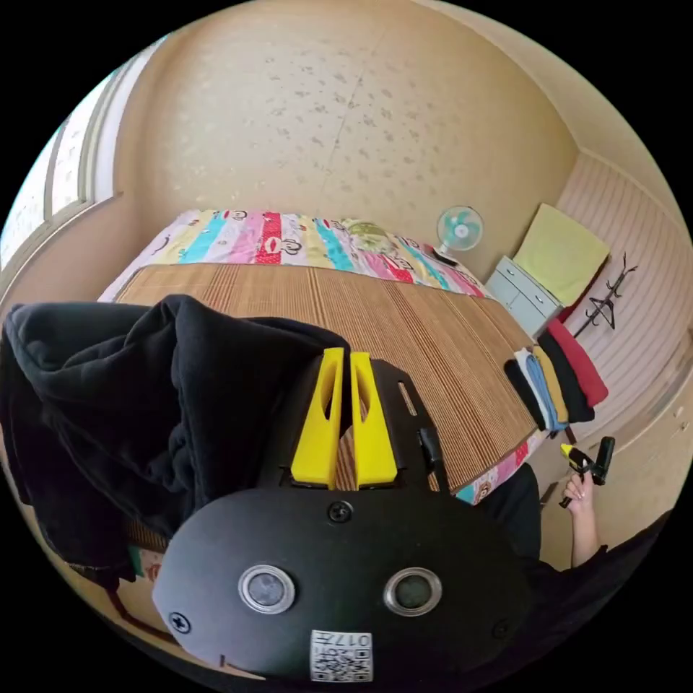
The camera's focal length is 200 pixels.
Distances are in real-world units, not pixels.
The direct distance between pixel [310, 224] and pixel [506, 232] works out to 75 in.
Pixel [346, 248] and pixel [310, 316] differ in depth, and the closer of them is pixel [310, 316].
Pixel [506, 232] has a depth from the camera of 58 in.
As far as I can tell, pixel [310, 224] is 42 in from the camera.
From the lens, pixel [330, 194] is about 42 in away.
